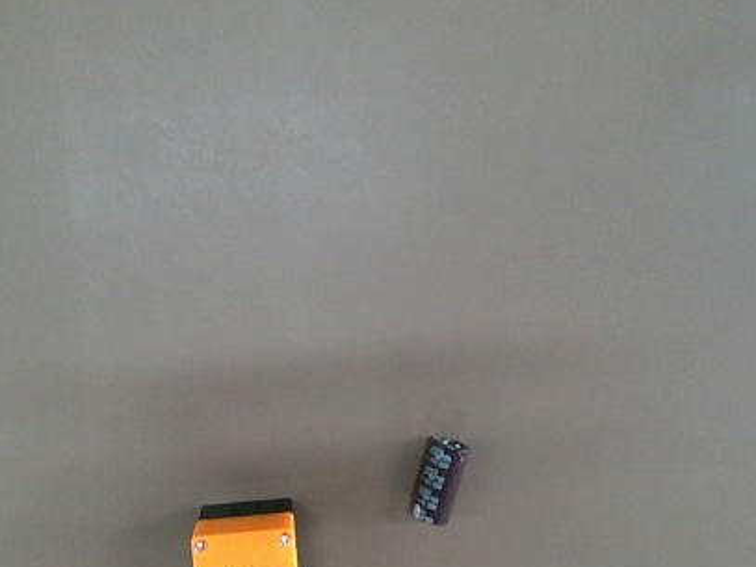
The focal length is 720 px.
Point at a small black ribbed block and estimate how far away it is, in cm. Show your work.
Position in the image: (443, 478)
Edges: (426, 521), (449, 438)
Apparent size = √((449 − 426)² + (521 − 438)²) = 86 px
Actual size ≈ 6.4 cm
Depth = focal length × actual size ÷ apparent size = 720 × 6.4 ÷ 86 = 53.6 cm
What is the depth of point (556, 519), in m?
0.567
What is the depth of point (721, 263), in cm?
53.4
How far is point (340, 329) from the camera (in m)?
0.531
